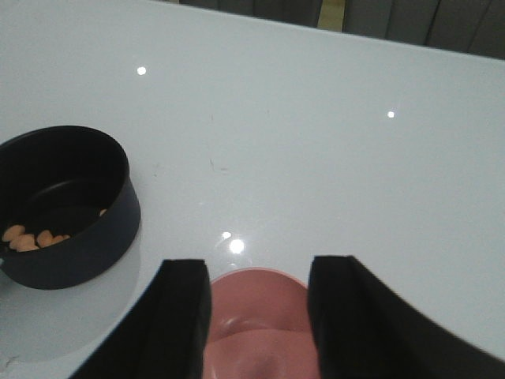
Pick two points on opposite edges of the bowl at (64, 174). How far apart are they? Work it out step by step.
Physical size: about 18.0 cm
Edge pixels: (70, 125), (70, 286)
Apparent size = 286 - 125 = 161 px
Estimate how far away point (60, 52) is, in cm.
73.7
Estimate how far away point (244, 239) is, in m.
0.46
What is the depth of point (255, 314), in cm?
38.2
